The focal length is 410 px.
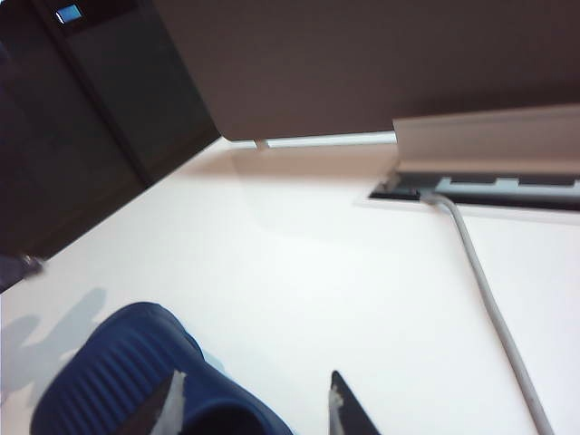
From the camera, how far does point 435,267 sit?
14.27 inches

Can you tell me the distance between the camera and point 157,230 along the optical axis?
65.7cm

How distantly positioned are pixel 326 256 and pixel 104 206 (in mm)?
2905

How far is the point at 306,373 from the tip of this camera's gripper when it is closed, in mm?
239

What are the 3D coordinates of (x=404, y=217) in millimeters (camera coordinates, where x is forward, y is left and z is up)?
(444, -118, -1)

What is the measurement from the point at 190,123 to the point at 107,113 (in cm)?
67.7

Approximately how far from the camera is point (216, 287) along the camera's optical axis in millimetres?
460

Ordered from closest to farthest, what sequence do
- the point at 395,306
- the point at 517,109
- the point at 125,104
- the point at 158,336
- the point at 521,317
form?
the point at 158,336, the point at 521,317, the point at 395,306, the point at 517,109, the point at 125,104

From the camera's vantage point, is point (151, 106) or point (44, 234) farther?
point (151, 106)

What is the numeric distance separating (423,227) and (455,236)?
0.035 meters

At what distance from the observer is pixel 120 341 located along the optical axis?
9.21 inches

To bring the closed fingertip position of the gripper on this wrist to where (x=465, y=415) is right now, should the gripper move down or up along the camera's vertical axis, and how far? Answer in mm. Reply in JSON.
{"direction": "down", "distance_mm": 83}

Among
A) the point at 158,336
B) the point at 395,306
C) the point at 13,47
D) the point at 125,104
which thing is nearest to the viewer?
the point at 158,336

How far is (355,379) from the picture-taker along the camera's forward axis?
299 millimetres

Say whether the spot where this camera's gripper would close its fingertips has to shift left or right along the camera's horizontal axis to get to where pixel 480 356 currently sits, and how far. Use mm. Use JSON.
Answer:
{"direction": "right", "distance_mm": 133}

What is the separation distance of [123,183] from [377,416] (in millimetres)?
3122

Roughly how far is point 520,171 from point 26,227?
2.948m

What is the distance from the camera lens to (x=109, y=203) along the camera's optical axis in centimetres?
299.8

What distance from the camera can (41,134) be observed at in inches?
104.83

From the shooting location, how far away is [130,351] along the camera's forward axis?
0.228m

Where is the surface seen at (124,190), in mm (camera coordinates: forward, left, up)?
(3079, 1271, 190)

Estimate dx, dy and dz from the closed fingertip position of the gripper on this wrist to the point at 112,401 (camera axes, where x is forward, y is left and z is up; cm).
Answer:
(11.2, 8.3, -5.6)

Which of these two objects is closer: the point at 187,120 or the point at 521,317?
the point at 521,317

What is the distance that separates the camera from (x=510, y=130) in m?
0.442

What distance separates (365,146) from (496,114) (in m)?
0.220

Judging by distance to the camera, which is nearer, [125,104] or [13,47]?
[13,47]

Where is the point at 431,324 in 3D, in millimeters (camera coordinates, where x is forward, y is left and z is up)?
(314, -104, -82)
